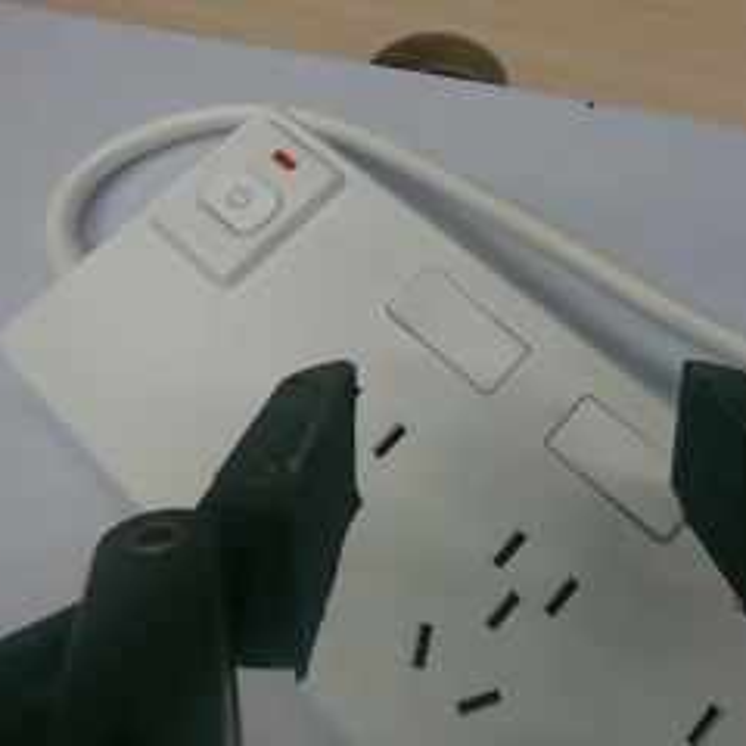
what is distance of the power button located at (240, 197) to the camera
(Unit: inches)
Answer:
Depth: 6 in.
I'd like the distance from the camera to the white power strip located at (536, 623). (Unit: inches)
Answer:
Looks like 5 in.
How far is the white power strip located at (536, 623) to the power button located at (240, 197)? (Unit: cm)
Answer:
About 11 cm apart.
